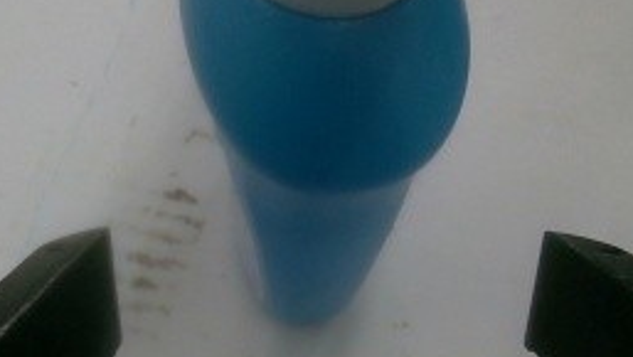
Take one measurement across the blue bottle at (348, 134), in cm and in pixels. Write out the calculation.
Real size ≈ 4.0 cm
Endpoints: (220, 134), (447, 134)
Apparent size = 447 − 220 = 227 px
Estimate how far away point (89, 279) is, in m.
0.091
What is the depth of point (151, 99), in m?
0.270
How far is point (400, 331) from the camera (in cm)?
23.8
